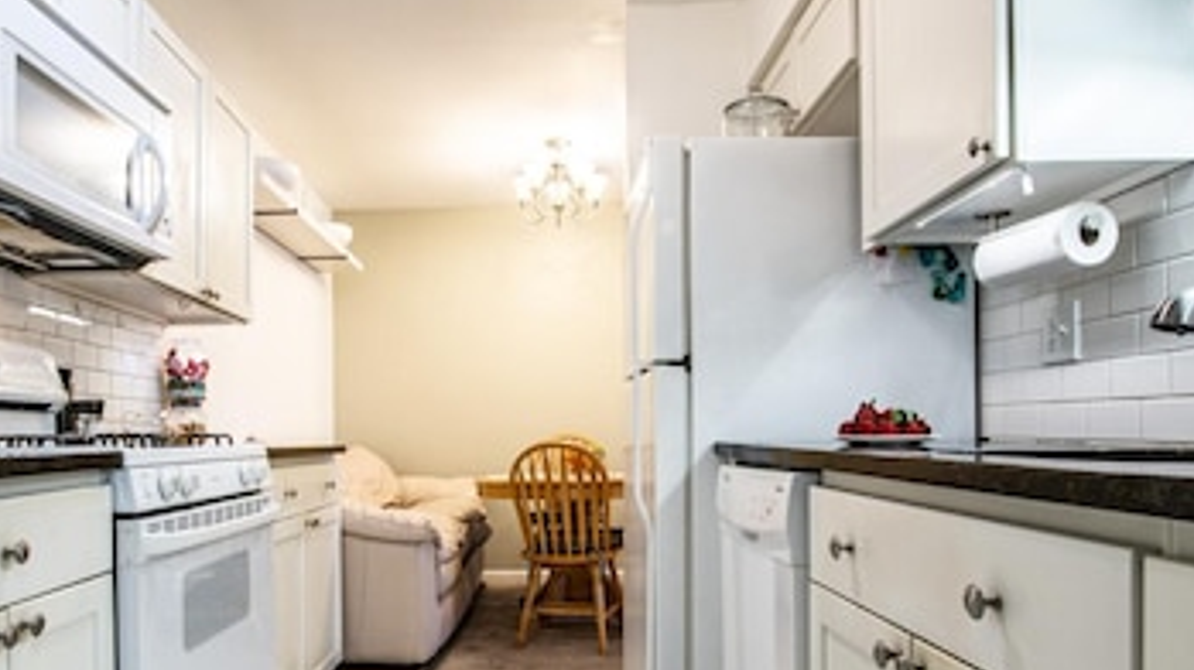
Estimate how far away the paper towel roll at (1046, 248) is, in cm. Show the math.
Edges: (972, 254), (1120, 229)
Actual size ≈ 23.9 cm
Size in the image = sqrt((1120 - 972)^2 + (254 - 229)^2) = 150 px
Focal length ≈ 840 px
Depth = focal length * actual size / size in the image = 840 * 23.9 / 150 = 133.8 cm
